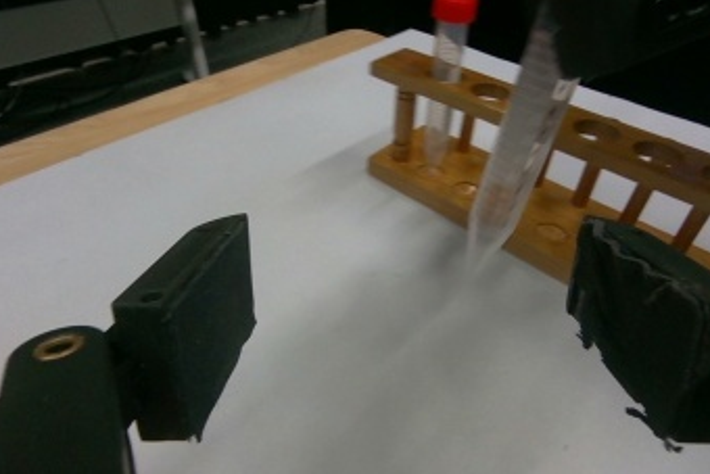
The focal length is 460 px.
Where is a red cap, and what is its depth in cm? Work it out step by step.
Pixel: (454, 9)
Endpoints: (433, 5), (477, 5)
Apparent size = 477 - 433 = 44 px
Real size ≈ 2.2 cm
Distance = focal length · real size / apparent size = 460 · 2.2 / 44 = 23.0 cm
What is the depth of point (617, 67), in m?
0.107
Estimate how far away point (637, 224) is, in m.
0.284
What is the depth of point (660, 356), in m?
0.075
